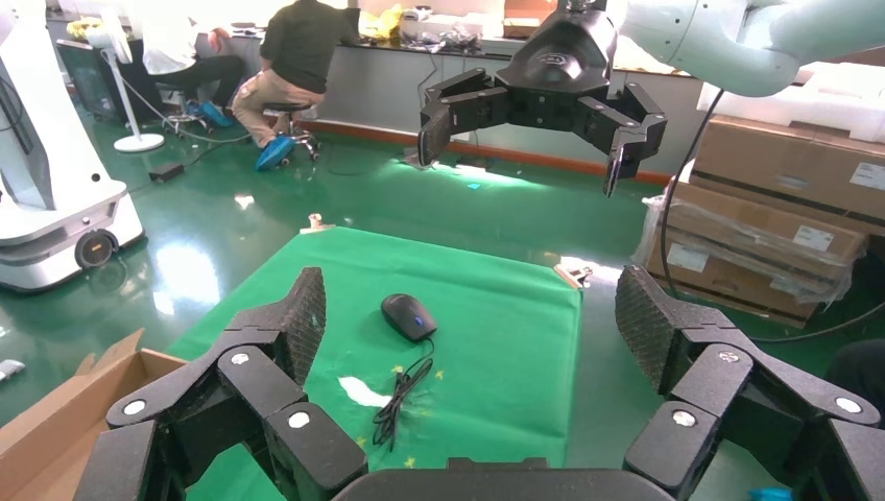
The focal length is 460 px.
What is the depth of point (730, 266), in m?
1.744
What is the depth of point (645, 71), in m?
2.209
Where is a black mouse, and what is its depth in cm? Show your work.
Position in the image: (407, 315)
Edges: (396, 328), (421, 303)
Span in the image = √((421 − 396)² + (328 − 303)²) = 35 px
Physical span ≈ 5.6 cm
Distance from the camera = focal length × physical span ÷ span in the image = 460 × 5.6 ÷ 35 = 73.6 cm
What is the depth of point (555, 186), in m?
2.590
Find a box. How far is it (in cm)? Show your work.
Position in the image: (800, 169)
Edges: (786, 210), (809, 126)
Span in the image = √((809 − 786)² + (210 − 126)²) = 87 px
Physical span ≈ 28.5 cm
Distance from the camera = focal length × physical span ÷ span in the image = 460 × 28.5 ÷ 87 = 150.7 cm
